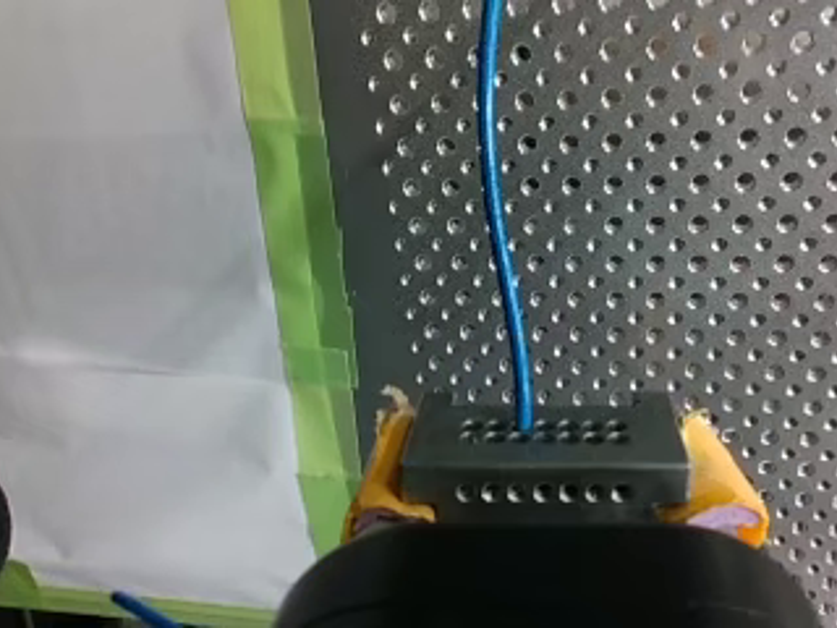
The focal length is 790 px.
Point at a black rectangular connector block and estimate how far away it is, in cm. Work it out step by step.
Position in the image: (595, 467)
Edge pixels: (403, 460), (686, 457)
Size in pixels = √((686 - 403)² + (460 - 457)²) = 283 px
Physical size ≈ 4.0 cm
Distance = focal length × physical size / size in pixels = 790 × 4.0 / 283 = 11.2 cm
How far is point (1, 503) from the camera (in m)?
0.578
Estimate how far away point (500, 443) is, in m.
0.114
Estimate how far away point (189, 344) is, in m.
0.466
